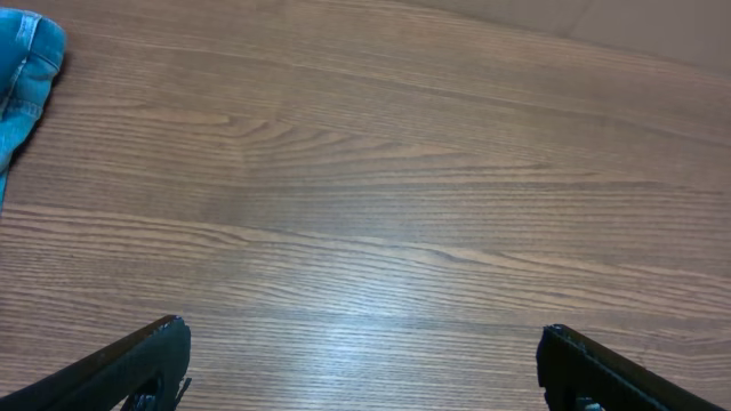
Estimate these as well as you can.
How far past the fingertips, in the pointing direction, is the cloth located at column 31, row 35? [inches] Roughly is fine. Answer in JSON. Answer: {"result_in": 11}
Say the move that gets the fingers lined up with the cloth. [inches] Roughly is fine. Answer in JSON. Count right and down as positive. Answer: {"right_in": -12, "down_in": -3}
